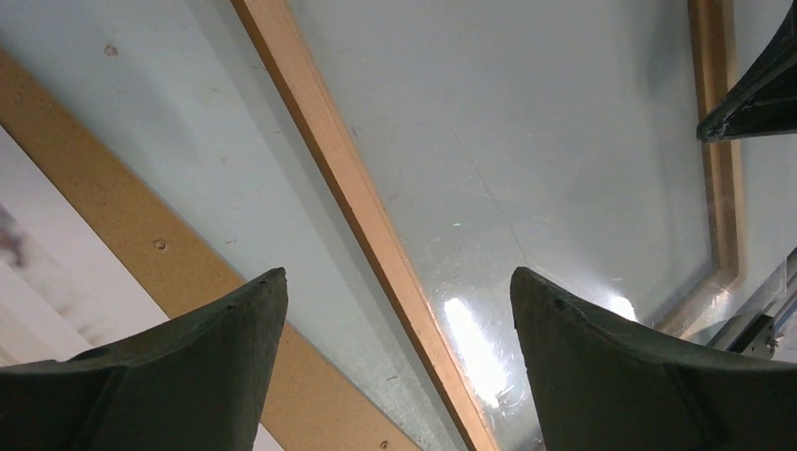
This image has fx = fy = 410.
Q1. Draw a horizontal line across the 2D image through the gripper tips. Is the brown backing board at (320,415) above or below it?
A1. below

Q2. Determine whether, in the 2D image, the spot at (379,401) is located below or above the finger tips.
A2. below

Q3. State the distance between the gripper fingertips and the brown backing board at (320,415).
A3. 0.122 m

